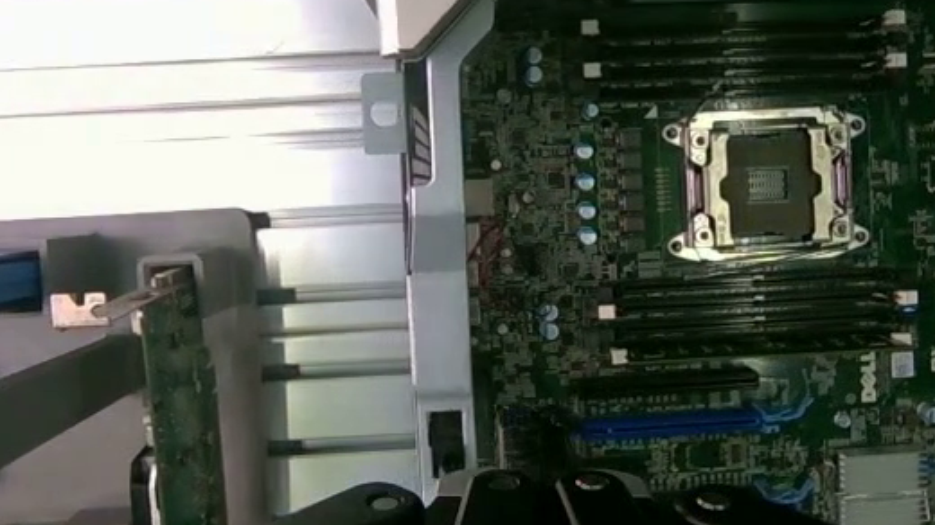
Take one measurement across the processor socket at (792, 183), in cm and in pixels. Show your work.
Physical size ≈ 8.3 cm
Edges: (685, 187), (851, 181)
Size in the image = √((851 - 685)² + (187 - 181)²) = 166 px
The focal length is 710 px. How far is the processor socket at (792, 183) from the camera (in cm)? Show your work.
Distance from the camera = focal length · physical size / size in the image = 710 · 8.3 / 166 = 35.5 cm
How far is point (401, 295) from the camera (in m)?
0.369
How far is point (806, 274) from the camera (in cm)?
35.2
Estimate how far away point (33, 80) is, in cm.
35.9
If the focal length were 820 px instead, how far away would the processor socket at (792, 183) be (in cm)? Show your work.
Distance from the camera = focal length · physical size / size in the image = 820 · 8.3 / 166 = 41.0 cm
